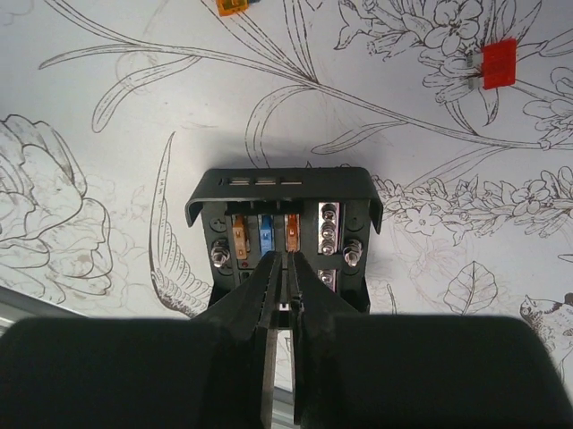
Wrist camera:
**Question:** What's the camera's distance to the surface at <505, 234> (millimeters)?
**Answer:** 200

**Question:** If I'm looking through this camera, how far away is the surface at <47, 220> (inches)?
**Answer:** 8.0

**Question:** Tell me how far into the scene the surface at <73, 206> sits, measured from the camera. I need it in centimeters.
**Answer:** 19.7

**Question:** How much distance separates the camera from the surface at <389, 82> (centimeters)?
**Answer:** 15.7

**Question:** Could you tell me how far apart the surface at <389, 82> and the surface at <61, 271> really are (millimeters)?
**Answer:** 224

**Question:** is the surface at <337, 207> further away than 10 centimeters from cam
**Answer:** yes

